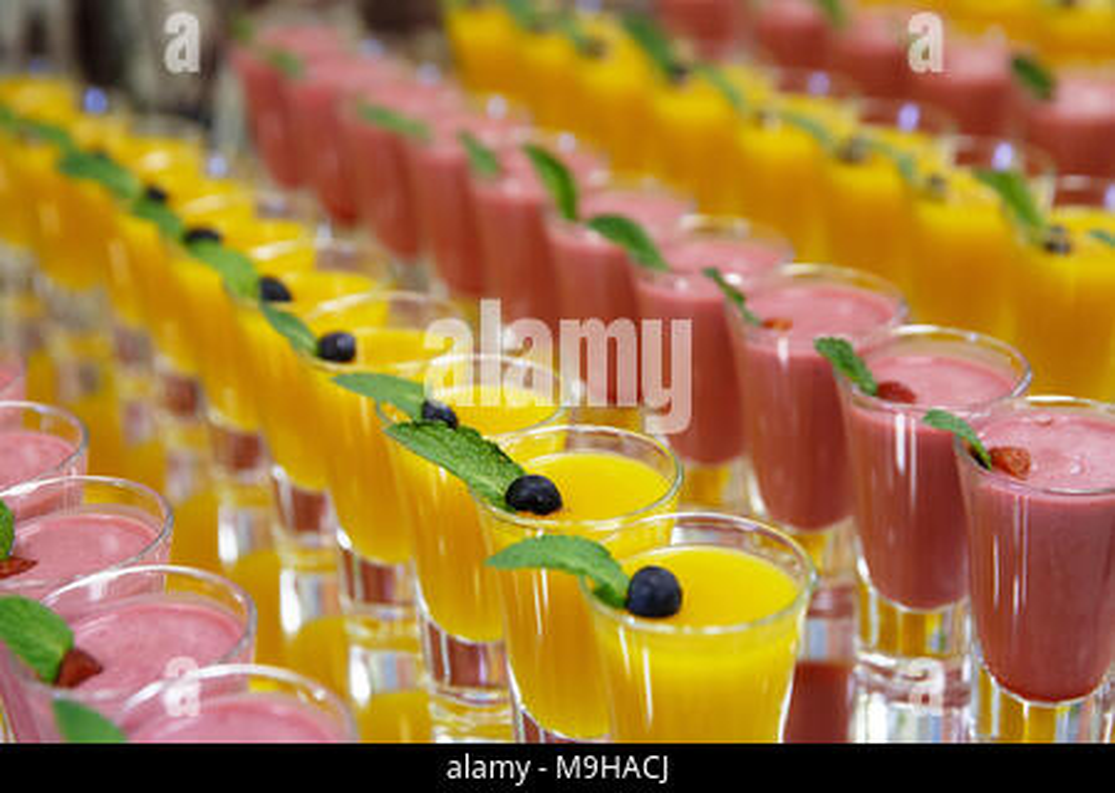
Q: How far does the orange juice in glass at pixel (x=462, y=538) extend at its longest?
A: 4.0 inches
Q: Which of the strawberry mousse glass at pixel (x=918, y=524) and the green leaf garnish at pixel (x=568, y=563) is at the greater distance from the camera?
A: the strawberry mousse glass
